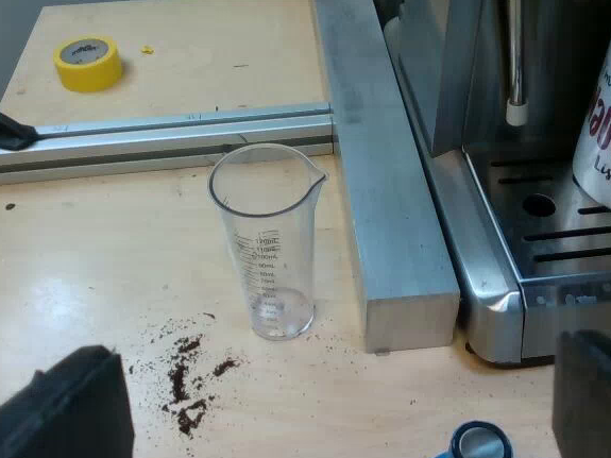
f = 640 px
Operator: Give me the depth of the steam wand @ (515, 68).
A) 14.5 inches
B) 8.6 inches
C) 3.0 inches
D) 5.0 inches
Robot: A)
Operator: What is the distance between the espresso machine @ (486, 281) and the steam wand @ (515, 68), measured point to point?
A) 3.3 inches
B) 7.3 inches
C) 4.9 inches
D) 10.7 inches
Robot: C)
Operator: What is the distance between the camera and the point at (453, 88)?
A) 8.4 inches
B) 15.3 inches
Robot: B)
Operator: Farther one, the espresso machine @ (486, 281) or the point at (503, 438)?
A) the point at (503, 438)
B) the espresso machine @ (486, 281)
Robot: B)
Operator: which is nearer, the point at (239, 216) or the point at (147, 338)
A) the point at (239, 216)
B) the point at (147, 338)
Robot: A)
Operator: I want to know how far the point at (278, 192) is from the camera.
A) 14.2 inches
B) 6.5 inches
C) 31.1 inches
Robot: A)
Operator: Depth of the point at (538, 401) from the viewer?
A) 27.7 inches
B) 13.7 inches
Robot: B)
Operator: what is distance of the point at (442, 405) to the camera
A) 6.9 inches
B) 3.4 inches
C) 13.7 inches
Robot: C)
